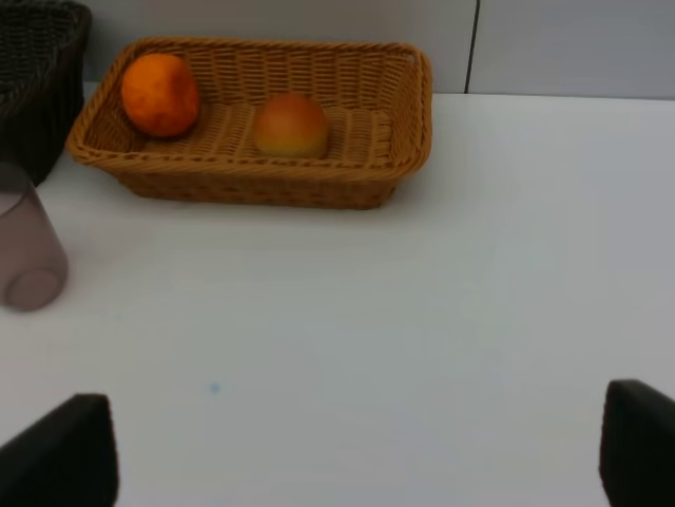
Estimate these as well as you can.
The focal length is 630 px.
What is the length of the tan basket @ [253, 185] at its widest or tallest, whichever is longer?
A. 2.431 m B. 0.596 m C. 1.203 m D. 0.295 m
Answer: D
